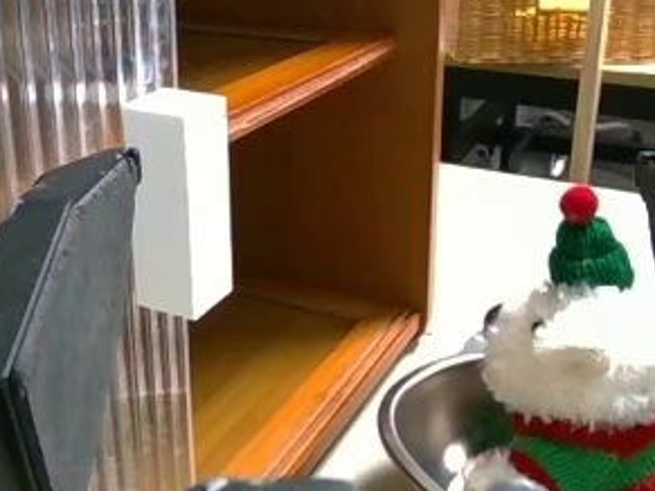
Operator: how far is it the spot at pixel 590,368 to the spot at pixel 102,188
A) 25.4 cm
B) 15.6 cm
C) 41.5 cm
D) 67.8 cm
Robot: A)
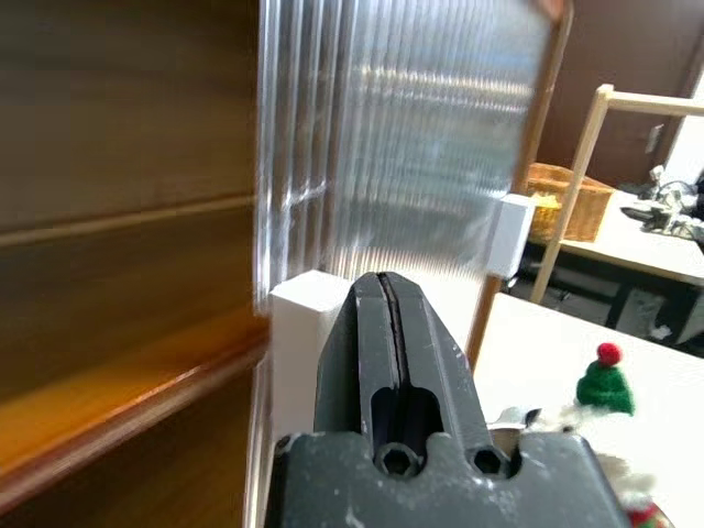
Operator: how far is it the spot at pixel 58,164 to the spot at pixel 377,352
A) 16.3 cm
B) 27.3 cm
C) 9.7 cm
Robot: C)
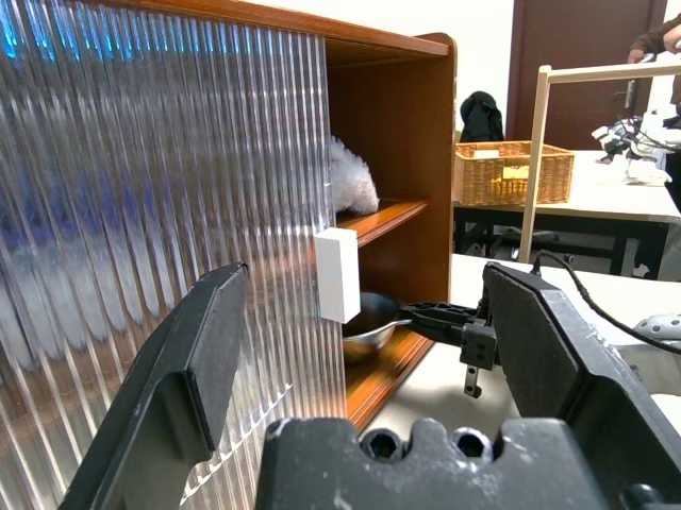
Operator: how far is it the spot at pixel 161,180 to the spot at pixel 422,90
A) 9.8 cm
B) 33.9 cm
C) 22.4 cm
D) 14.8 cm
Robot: B)
